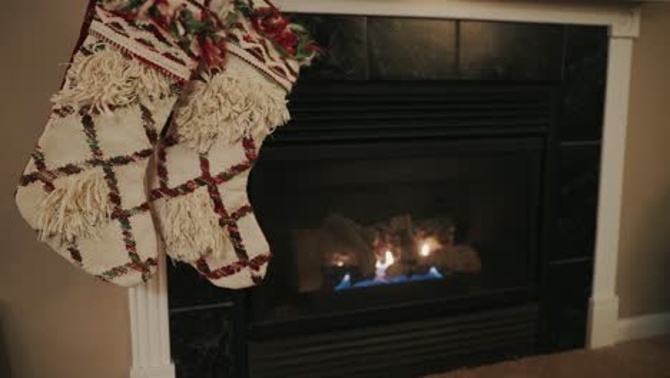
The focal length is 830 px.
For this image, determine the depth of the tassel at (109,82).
125 centimetres
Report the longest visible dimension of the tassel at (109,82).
18 centimetres
